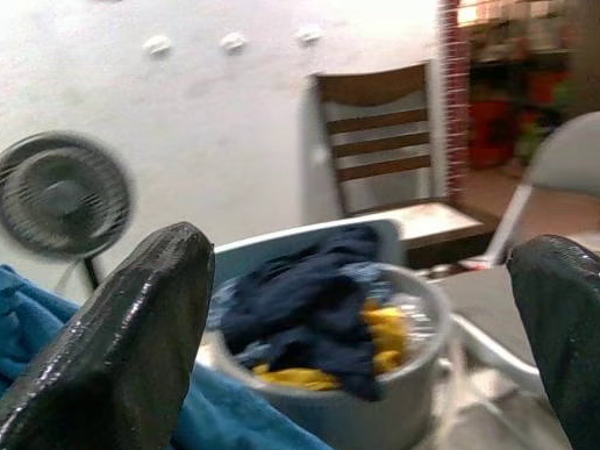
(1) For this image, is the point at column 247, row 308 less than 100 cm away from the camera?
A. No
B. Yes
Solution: B
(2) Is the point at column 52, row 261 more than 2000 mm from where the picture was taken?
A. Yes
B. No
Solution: B
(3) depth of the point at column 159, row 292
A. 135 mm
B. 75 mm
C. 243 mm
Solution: B
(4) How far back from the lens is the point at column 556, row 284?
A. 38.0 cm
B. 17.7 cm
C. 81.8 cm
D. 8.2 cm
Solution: D
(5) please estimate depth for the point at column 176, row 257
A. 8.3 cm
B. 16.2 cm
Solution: A
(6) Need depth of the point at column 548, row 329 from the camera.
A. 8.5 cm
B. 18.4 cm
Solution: A
